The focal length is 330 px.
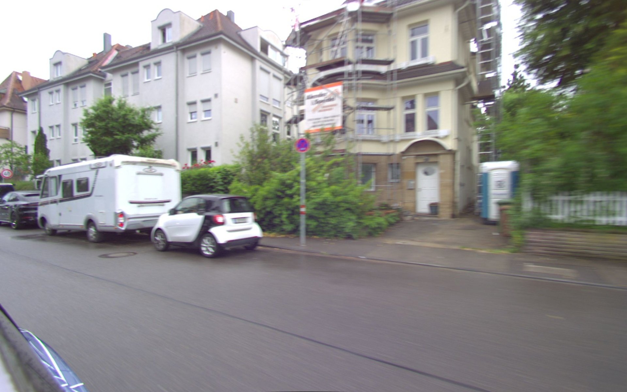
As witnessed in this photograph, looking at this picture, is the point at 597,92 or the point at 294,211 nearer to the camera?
the point at 597,92

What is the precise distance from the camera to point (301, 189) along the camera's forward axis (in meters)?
10.6

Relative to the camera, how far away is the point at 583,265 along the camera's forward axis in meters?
6.52

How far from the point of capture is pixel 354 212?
10547 millimetres

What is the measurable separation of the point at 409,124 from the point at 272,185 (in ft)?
26.6

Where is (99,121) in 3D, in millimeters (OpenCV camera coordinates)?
(-11311, -3832, 17583)

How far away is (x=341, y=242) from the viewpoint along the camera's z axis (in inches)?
378

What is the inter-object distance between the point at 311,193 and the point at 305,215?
2.41 feet

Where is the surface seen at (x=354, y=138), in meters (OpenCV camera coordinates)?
(2.13, -2.54, 15.00)

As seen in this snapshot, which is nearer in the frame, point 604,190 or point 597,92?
point 597,92

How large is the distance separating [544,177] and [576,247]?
167 centimetres

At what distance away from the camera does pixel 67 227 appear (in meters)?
11.1

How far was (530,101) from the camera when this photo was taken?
279 inches

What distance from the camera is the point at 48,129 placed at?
1093 inches

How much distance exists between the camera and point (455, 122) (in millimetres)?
14083

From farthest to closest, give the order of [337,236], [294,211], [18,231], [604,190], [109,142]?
1. [109,142]
2. [18,231]
3. [294,211]
4. [337,236]
5. [604,190]

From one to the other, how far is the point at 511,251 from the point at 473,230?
305cm

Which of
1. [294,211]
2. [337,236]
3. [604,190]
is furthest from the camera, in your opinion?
[294,211]

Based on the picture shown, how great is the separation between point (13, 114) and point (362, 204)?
4310 cm

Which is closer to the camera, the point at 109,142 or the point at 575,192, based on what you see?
the point at 575,192

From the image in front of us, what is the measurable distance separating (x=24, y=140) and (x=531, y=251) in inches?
1878

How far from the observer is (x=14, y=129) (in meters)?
35.8

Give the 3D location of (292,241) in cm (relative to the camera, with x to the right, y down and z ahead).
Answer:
(-48, 135, 969)
